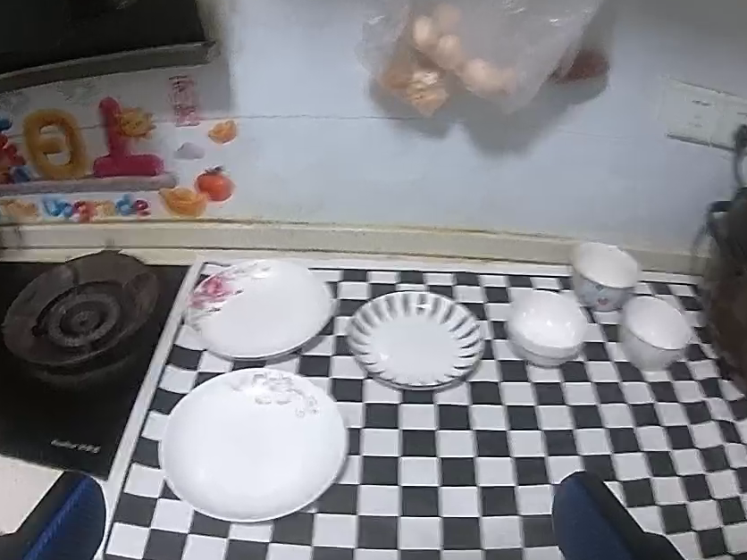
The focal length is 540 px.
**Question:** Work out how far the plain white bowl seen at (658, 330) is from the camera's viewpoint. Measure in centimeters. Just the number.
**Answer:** 66.2

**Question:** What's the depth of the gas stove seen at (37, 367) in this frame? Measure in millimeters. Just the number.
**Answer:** 651

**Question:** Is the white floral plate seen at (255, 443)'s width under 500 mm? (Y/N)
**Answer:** Y.

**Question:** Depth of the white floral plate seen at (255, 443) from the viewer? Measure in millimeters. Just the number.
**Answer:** 610

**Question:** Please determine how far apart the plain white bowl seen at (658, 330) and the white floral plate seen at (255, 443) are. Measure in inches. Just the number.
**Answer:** 22.2

